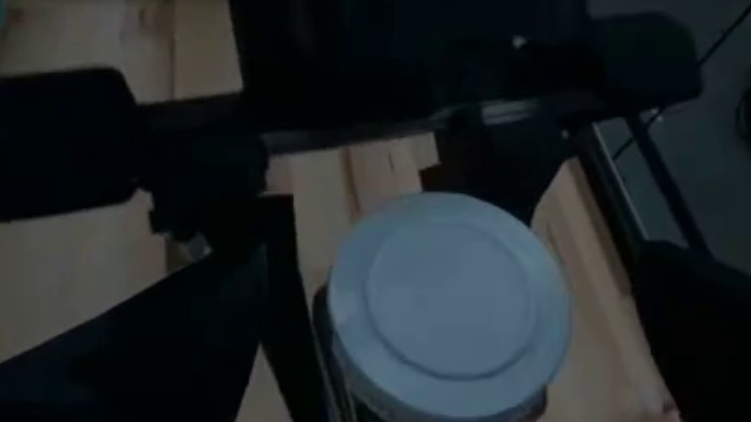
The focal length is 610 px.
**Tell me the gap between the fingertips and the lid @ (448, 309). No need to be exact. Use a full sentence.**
Right now, the lid @ (448, 309) is 1 cm from the gripper tips.

